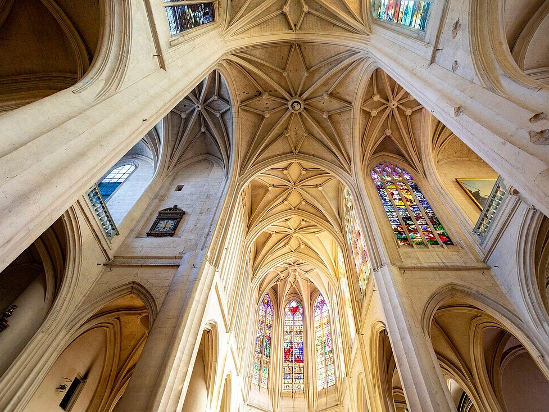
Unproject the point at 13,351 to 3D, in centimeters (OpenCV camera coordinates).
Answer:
(-516, 288, 613)

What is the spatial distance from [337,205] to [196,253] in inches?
349

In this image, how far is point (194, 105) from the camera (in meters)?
12.8

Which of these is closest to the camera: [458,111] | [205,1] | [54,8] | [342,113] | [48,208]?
[48,208]

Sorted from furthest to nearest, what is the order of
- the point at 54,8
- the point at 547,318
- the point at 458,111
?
the point at 54,8 > the point at 547,318 > the point at 458,111

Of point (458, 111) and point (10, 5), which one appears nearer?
point (458, 111)

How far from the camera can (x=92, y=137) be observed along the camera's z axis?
4.23 meters

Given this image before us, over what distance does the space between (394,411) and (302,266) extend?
12331mm

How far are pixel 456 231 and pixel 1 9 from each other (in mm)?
13530

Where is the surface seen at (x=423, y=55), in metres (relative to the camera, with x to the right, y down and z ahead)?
(3.44, -3.45, 6.64)

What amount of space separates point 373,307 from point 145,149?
1108cm

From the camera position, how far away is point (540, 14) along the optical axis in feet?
20.2

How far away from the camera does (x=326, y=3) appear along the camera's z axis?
34.3 ft

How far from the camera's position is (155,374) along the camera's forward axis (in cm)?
588

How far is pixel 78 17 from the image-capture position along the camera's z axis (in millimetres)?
7395

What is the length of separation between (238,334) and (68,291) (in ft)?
25.1

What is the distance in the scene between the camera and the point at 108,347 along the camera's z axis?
922cm

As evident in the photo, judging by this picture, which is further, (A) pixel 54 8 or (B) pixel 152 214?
(B) pixel 152 214

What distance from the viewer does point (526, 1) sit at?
601 centimetres

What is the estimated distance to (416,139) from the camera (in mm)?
12389

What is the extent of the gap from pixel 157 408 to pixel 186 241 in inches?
188

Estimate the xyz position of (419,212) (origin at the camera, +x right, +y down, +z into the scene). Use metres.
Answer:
(5.21, 0.22, 10.34)

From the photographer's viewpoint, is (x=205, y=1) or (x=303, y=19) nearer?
(x=205, y=1)
